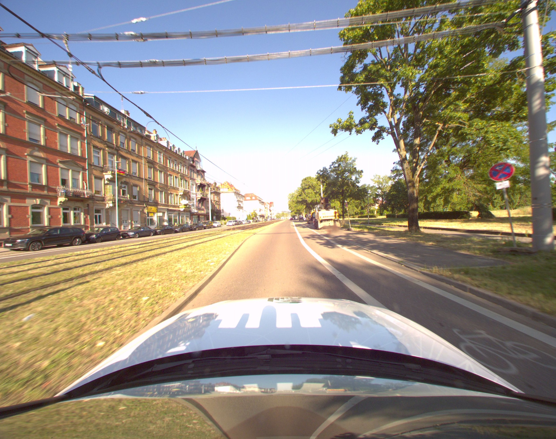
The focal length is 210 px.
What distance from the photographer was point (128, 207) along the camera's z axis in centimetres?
2989

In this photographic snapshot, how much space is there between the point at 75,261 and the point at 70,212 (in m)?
19.9

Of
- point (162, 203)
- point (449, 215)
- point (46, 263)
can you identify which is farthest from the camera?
point (162, 203)

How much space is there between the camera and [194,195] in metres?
50.7

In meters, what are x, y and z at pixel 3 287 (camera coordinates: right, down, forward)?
(-6.51, 1.60, 4.87)

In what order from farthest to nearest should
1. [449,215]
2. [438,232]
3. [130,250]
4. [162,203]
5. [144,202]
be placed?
[162,203], [144,202], [449,215], [438,232], [130,250]

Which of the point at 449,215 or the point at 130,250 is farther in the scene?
the point at 449,215

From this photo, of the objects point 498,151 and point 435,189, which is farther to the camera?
point 435,189

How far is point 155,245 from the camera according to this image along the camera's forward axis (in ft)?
42.2

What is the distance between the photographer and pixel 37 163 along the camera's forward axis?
63.4 feet

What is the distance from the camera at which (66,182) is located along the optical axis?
2373 centimetres

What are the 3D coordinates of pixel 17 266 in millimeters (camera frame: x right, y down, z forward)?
(-9693, 1753, 7620)

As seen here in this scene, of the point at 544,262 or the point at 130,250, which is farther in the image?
the point at 130,250

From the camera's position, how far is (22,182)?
18178 mm

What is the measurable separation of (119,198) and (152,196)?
679 centimetres

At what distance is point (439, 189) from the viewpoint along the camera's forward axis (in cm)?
1912

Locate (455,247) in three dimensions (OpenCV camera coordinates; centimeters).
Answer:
(705, 119, 844)

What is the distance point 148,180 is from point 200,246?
97.4 ft

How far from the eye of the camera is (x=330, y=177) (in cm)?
3107

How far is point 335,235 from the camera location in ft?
60.0

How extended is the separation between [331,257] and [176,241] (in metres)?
12.0

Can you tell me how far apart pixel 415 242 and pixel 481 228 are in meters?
5.77

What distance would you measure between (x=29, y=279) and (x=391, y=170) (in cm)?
2585
